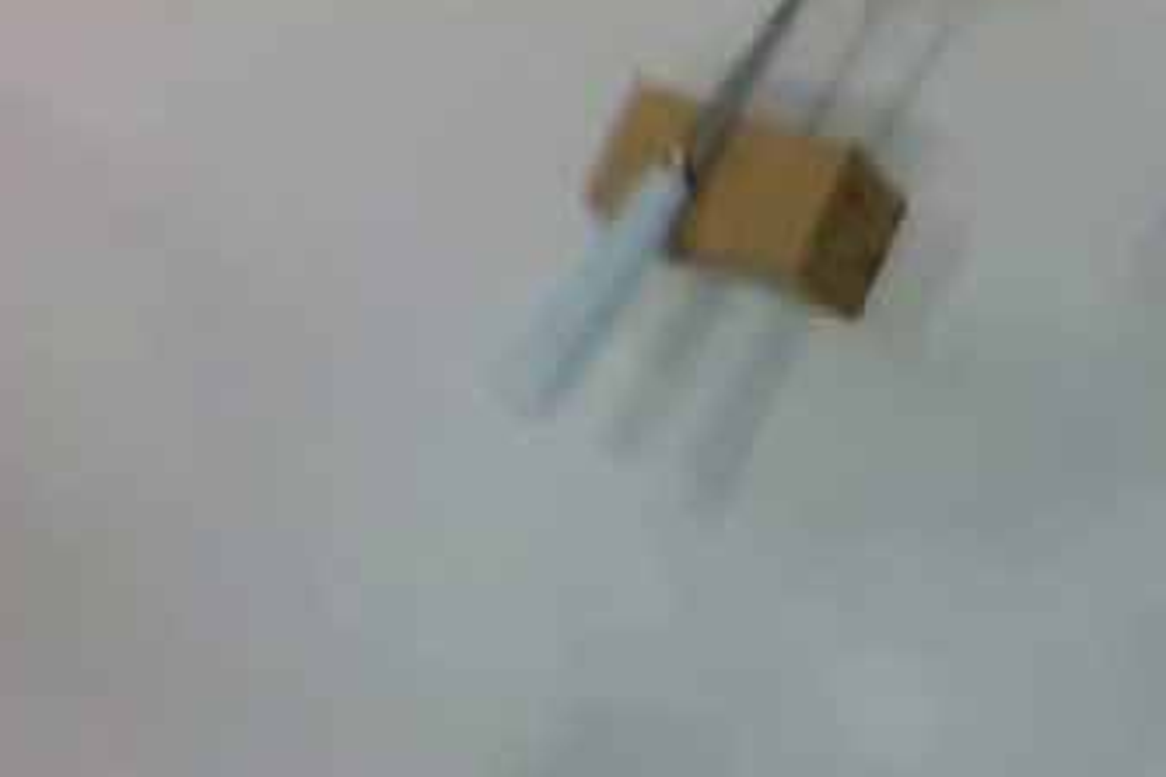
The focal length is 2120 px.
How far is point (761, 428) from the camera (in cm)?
49.2
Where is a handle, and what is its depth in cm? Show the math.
Position in the image: (558, 344)
Endpoints: (512, 408), (681, 180)
Span in pixels = sqrt((681 - 512)**2 + (408 - 180)**2) = 284 px
Real span ~ 6.6 cm
Distance from the camera = focal length * real span / span in pixels = 2120 * 6.6 / 284 = 49.3 cm
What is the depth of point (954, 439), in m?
0.47
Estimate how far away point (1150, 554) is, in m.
0.44
